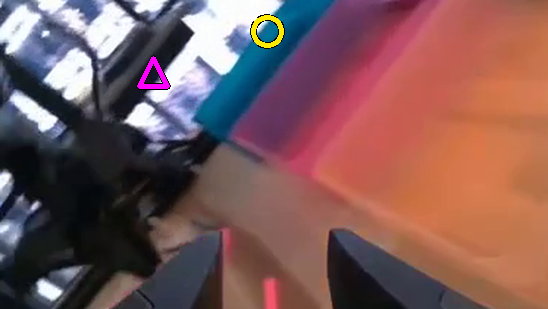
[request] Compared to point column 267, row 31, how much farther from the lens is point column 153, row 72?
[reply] 400 mm
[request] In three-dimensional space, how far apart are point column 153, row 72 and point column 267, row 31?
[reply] 496 mm
